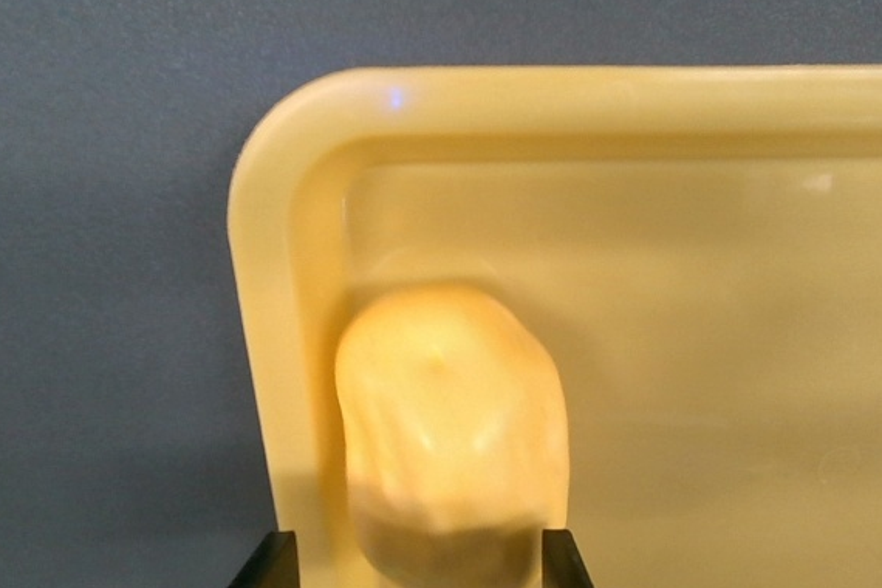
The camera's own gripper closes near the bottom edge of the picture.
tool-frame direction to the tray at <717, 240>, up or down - up
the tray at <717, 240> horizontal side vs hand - right
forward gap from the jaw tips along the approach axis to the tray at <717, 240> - 2.3 cm
